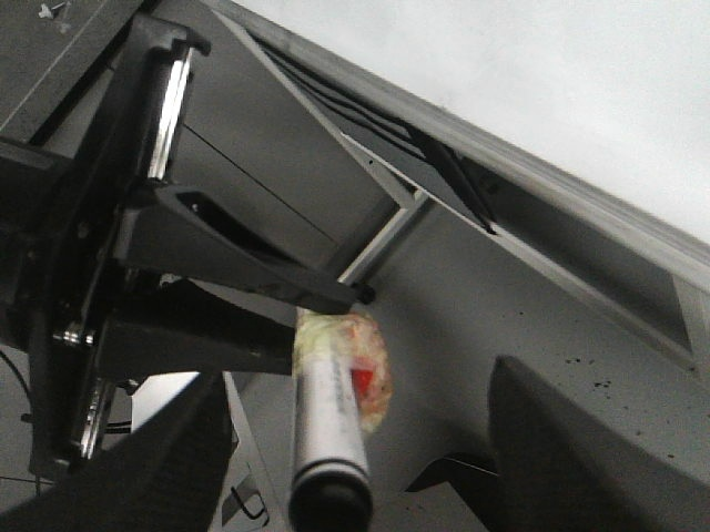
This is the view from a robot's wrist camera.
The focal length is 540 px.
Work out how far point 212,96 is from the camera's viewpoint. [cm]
The depth is 103.8 cm.
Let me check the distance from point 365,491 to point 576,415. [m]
The distance is about 0.040 m.
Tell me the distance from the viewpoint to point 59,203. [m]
Depth: 0.159 m.
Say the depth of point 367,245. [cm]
About 150.2 cm from the camera.
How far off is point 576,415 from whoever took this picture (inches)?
3.5 in from the camera.
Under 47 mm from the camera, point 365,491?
No
